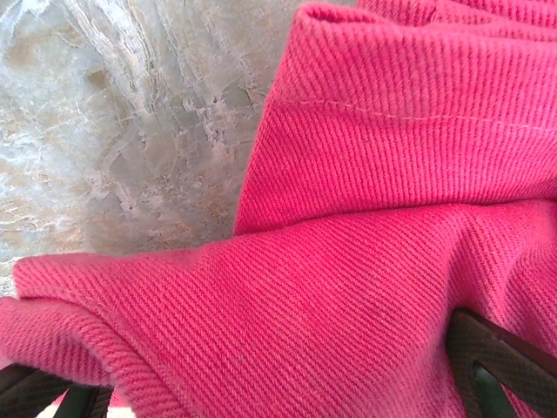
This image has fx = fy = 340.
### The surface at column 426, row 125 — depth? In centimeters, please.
Approximately 7.6 cm.

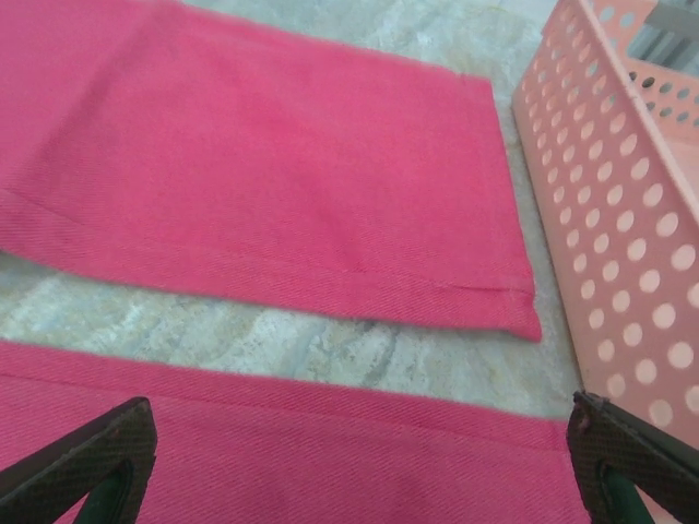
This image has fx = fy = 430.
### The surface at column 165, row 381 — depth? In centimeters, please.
Approximately 15.1 cm.

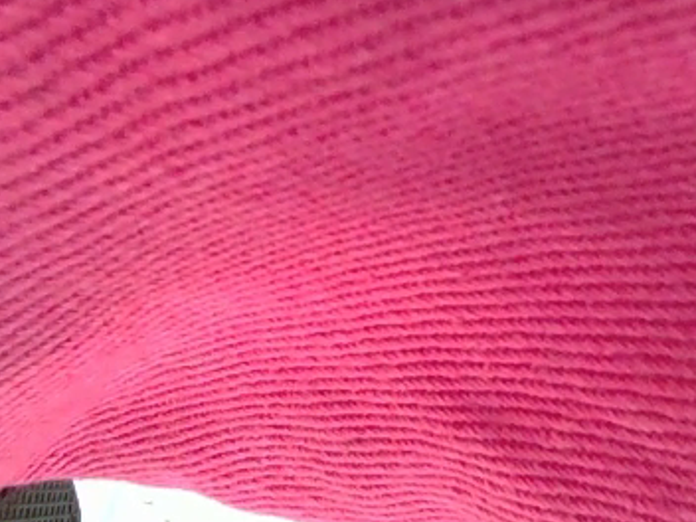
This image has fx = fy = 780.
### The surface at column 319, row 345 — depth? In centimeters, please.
Approximately 8.3 cm.

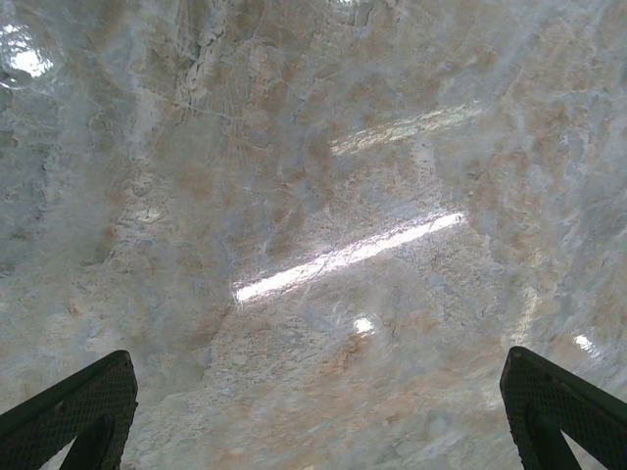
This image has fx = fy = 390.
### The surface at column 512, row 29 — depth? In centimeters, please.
Approximately 11.0 cm.

